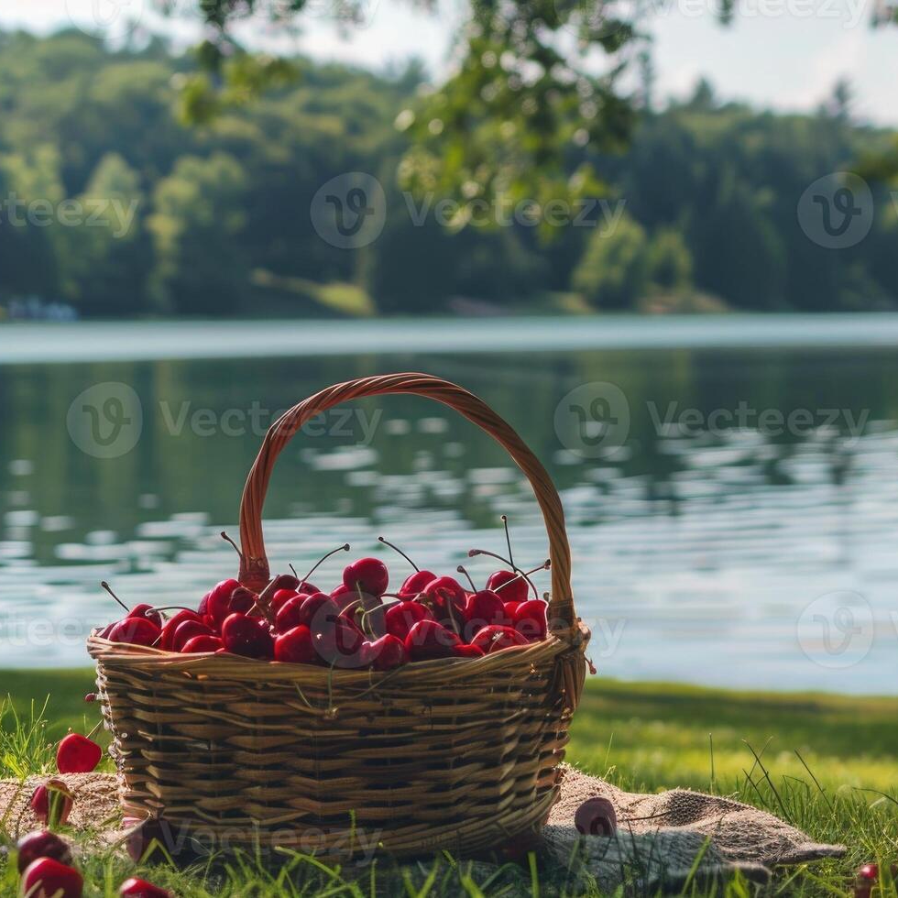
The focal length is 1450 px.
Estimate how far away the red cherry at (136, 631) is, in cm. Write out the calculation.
Edges: (105, 629), (159, 636)
True size ≈ 11.5 cm
Apparent size = √((159 − 105)² + (636 − 629)²) = 54 px
Depth = focal length × true size ÷ apparent size = 1450 × 11.5 ÷ 54 = 308.8 cm
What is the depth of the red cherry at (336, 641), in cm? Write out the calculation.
Edges: (311, 642), (369, 642)
True size ≈ 11.3 cm
Apparent size = 369 − 311 = 58 px
Depth = focal length × true size ÷ apparent size = 1450 × 11.3 ÷ 58 = 282.5 cm
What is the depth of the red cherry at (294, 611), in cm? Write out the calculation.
Edges: (273, 630), (311, 594)
True size ≈ 10.7 cm
Apparent size = √((311 − 273)² + (630 − 594)²) = 52 px
Depth = focal length × true size ÷ apparent size = 1450 × 10.7 ÷ 52 = 298.4 cm
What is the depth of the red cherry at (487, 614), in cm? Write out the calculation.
Edges: (471, 594), (471, 640)
True size ≈ 10.1 cm
Apparent size = 640 − 594 = 46 px
Depth = focal length × true size ÷ apparent size = 1450 × 10.1 ÷ 46 = 318.4 cm
